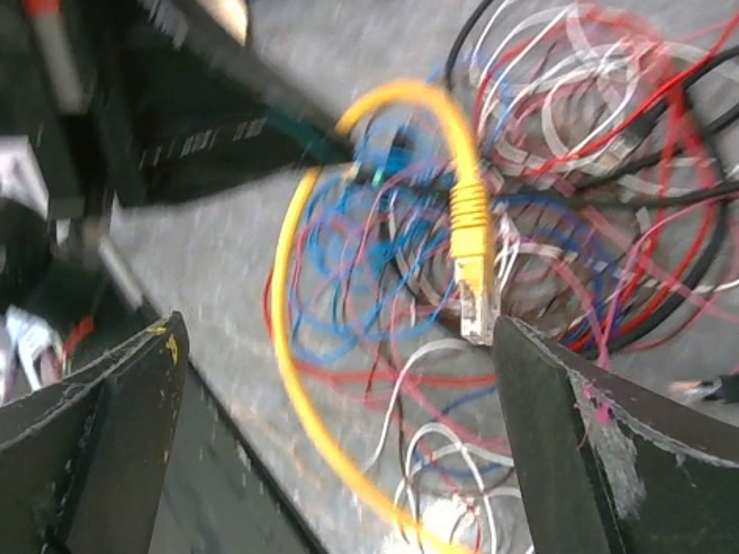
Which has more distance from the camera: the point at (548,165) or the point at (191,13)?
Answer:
the point at (548,165)
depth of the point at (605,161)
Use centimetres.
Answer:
35.9 cm
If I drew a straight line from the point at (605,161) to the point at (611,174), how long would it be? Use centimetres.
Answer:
0.8 cm
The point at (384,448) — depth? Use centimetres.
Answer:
36.4 cm
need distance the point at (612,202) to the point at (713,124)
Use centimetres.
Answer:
7.7 cm
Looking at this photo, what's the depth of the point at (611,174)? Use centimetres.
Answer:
35.8 cm
